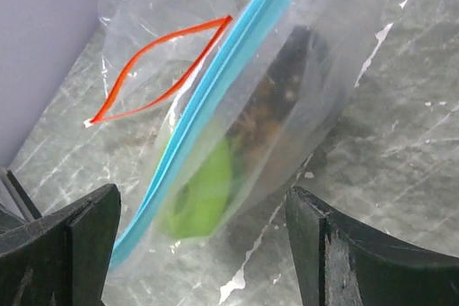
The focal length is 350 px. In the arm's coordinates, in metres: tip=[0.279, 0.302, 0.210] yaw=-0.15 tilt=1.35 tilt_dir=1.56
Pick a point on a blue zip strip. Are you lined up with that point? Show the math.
Blue zip strip: at (194, 116)
Going straight down, the gripper lands at: (333, 251)
Error right in the image ≈ -0.009 m
Error up in the image ≈ 0.038 m
Image right, in the arm's axes = (cos(yaw), sin(yaw)) = (cos(-0.15), sin(-0.15)) = (0.989, -0.149)
Image up, in the arm's axes = (-sin(yaw), cos(yaw)) = (0.149, 0.989)
Move = error right × image right + error up × image up = -0.009 × (0.989, -0.149) + 0.038 × (0.149, 0.989) = (-0.003, 0.039) m
Goal = tip + move = (0.279, 0.302) + (-0.003, 0.039) = (0.276, 0.341) m
Length of the move = √((-0.003)² + 0.039²) = 0.039 m
Lined up (within 0.02 m)? 0.039 ≥ 0.02, so no
